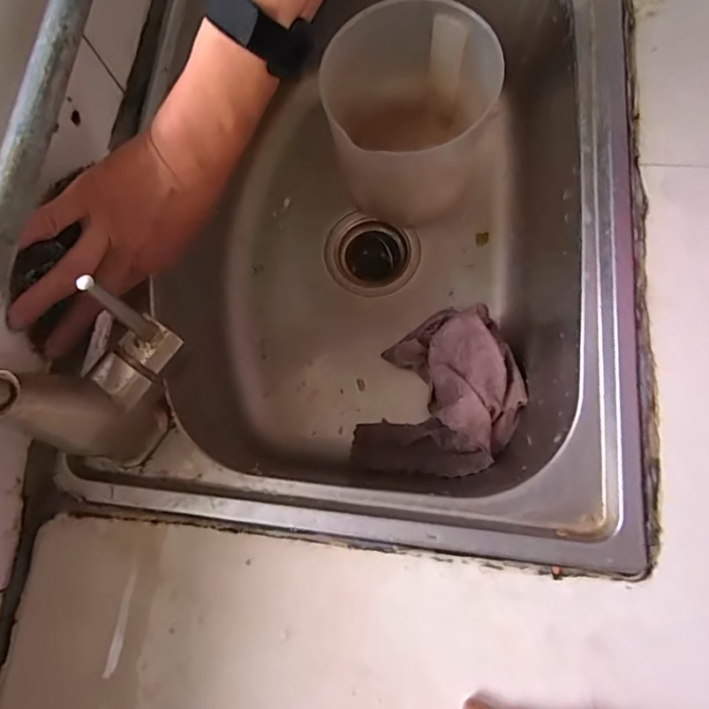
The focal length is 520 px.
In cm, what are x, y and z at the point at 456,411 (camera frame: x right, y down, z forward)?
(9.2, 5.1, 48.5)

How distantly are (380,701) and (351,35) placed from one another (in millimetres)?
533

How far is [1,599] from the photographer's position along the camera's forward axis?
0.359m

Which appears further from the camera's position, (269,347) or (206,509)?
(269,347)

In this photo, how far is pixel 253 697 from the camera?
1.133 ft

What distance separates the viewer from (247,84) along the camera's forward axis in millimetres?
299

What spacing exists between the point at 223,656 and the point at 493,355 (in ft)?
1.066

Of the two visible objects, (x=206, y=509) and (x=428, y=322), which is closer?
(x=206, y=509)

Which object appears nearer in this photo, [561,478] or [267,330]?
[561,478]

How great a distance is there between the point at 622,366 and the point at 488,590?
0.174 m

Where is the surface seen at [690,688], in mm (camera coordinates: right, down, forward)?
(198, 196, 333)

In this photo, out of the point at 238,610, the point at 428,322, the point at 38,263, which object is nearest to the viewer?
the point at 38,263

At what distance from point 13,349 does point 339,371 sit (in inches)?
12.65

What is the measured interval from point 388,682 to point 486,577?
0.088 metres

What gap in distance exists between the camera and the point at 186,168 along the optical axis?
1.076ft

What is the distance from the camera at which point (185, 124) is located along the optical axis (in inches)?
12.28

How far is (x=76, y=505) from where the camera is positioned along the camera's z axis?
37.4cm

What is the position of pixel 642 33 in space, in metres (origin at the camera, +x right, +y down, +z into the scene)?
(0.242, -0.271, 0.426)

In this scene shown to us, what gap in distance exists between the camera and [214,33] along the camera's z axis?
282 mm

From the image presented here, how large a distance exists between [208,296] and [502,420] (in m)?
0.334

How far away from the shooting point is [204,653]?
354mm

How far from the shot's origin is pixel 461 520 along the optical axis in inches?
14.07

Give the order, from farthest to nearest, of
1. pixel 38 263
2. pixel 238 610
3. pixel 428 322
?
pixel 428 322, pixel 238 610, pixel 38 263
